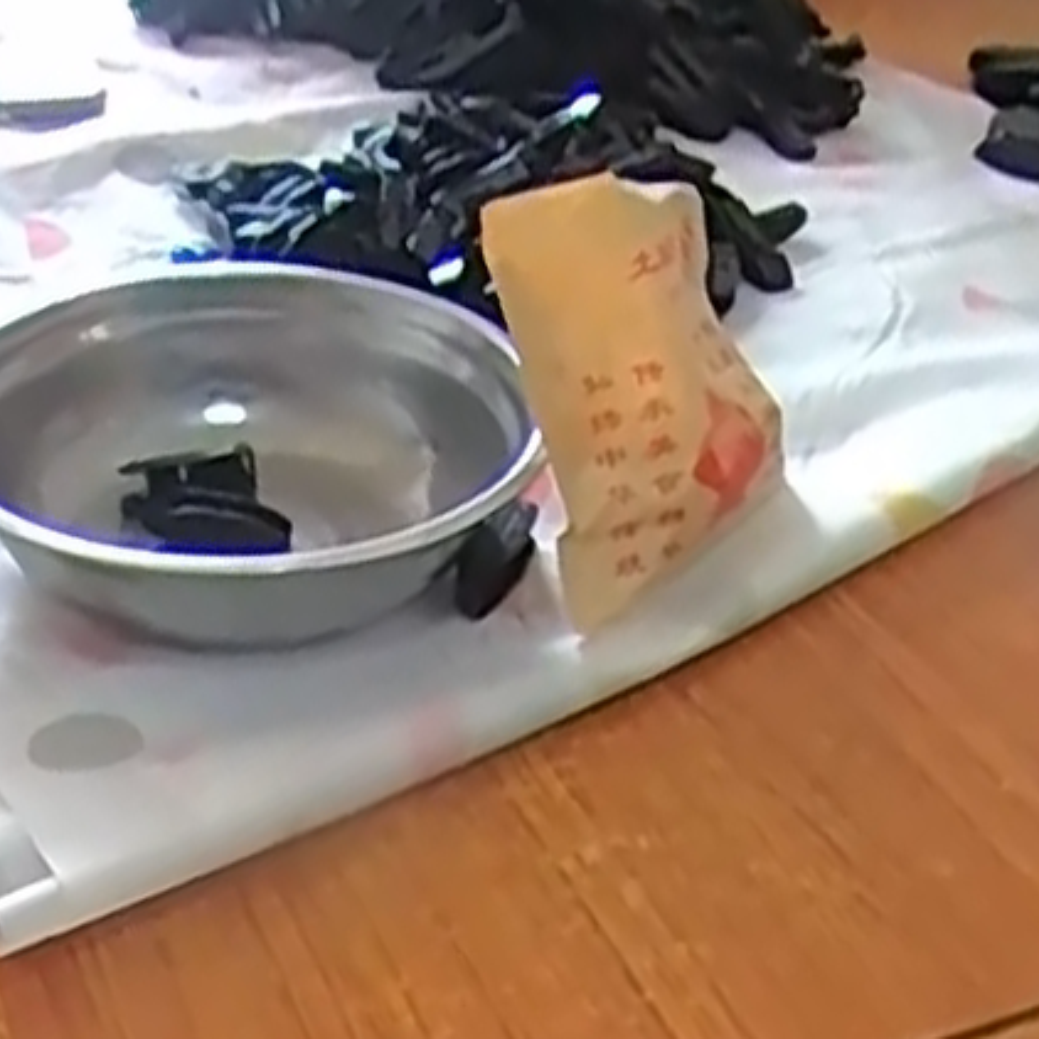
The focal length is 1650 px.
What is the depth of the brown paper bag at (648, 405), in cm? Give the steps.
Edges: (516, 193), (613, 618)
Actual span ~ 14.7 cm
Apparent span = sqrt((613 - 516)**2 + (618 - 193)**2) = 436 px
Depth = focal length * actual span / apparent span = 1650 * 14.7 / 436 = 55.6 cm
